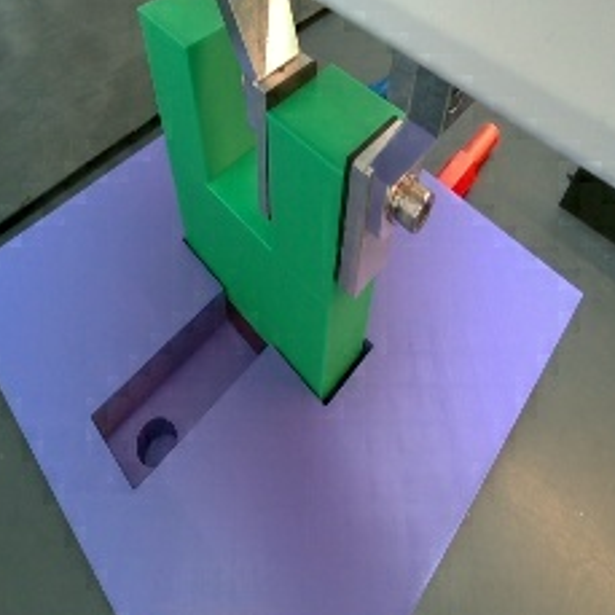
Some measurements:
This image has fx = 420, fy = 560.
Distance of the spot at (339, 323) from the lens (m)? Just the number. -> 0.165
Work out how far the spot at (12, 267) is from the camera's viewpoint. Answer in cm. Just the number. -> 20.6
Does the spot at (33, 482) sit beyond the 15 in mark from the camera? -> Nope.
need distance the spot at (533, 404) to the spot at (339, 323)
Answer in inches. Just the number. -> 6.0
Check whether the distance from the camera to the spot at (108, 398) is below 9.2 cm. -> Nope.
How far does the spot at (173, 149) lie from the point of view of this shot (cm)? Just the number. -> 18.6
